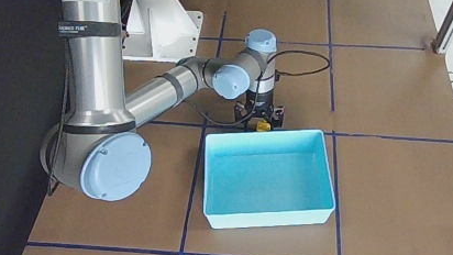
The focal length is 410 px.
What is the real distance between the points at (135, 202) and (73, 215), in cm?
16.6
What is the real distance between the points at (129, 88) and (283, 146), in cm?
56.0
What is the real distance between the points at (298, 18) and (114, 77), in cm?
105.5
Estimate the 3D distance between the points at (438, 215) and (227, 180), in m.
0.58
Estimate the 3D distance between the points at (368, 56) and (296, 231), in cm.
71.5
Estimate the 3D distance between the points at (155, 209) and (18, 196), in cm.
40.8
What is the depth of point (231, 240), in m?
1.05
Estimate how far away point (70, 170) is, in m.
0.65
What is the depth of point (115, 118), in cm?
64.9
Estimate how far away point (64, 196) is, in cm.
111.7
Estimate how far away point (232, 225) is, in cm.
105.3
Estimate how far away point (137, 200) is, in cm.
110.8
